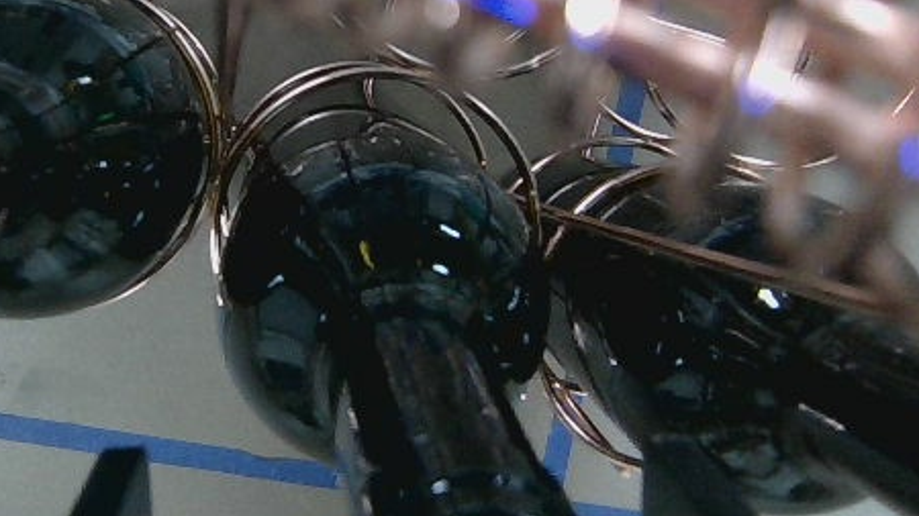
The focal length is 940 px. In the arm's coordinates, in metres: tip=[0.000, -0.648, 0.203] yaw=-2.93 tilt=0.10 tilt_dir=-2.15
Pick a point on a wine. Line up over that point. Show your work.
Wine: pixel (368, 290)
Spot straight below the gripper: (318, 270)
Offset right in the image: about -0.002 m
Offset up in the image: about 0.029 m, ignoring height (the point only appears below the landing spot because of the viewpoint)
Image right, in the arm's axes = (cos(yaw), sin(yaw)) = (cos(-2.93), sin(-2.93)) = (-0.978, -0.210)
Image up, in the arm's axes = (-sin(yaw), cos(yaw)) = (0.210, -0.978)
Move = offset right * image right + offset up * image up = -0.002 * (-0.978, -0.210) + 0.029 * (0.210, -0.978) = (0.008, -0.028) m
New position = tip + move = (0.000, -0.648) + (0.008, -0.028) = (0.008, -0.676) m
Length of the move = sqrt(0.008^2 + (-0.028)^2) = 0.029 m
Lined up already (within 0.02 m)? 0.029 >= 0.02, so no
